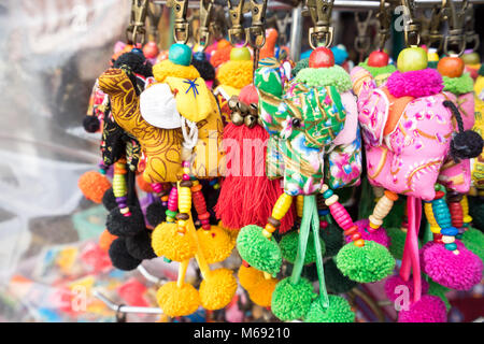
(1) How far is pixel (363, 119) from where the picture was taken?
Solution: roughly 0.327 m
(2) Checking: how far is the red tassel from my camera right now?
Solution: roughly 0.343 m
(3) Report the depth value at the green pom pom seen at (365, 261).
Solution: roughly 0.316 m
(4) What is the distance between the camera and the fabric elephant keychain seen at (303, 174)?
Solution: roughly 0.314 m
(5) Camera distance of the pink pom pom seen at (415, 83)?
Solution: roughly 0.313 m
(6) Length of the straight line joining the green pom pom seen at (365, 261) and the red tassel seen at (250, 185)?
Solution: roughly 0.090 m
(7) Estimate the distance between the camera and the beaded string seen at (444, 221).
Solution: roughly 0.337 m
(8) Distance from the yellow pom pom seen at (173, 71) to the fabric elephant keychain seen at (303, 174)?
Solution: roughly 0.114 m
